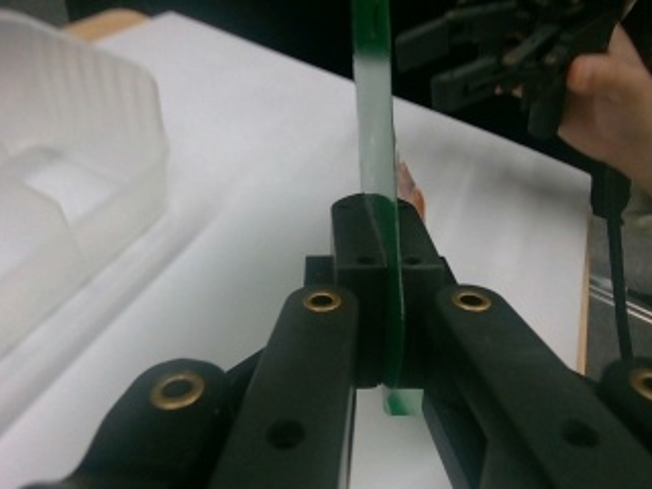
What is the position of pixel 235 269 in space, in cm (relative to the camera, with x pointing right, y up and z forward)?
(-5.8, -1.6, 28.8)

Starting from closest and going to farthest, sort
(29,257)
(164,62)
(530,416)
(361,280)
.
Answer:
(530,416)
(361,280)
(29,257)
(164,62)

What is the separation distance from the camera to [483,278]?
316 millimetres

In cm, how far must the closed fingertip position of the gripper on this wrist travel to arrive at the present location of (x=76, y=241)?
18.9

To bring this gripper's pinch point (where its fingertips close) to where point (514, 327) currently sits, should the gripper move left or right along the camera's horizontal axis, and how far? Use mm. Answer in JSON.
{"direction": "right", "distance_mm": 21}

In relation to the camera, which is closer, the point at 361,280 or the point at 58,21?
the point at 361,280

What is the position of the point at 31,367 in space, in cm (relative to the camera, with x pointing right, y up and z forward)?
(-15.0, -6.3, 22.8)

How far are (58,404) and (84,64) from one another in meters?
0.199

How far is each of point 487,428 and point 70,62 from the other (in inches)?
12.57

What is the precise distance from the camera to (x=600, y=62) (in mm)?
261

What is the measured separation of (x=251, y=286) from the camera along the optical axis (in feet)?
0.926

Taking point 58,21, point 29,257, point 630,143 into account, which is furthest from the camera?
point 58,21

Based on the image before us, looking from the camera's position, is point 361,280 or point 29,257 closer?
point 361,280

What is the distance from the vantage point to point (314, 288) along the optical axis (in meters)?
0.081

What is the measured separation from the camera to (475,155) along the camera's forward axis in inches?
16.63

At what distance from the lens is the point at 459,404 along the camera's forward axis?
7.0 cm

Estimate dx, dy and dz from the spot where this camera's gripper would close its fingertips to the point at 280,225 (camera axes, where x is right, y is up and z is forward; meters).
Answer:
(-0.041, 0.009, 0.214)

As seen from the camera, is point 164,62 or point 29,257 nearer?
point 29,257

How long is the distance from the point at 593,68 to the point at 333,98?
0.825ft

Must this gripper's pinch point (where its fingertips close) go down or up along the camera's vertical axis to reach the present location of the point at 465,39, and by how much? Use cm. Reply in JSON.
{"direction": "up", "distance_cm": 14.2}

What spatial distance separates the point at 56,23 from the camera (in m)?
1.718

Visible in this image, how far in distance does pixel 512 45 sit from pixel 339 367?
12.81 inches

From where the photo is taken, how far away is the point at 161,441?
5.1 centimetres

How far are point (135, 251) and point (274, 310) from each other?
0.320 feet

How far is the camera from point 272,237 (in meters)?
0.312

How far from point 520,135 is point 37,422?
490mm

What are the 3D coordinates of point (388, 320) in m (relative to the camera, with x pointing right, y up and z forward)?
(0.012, -0.015, 0.085)
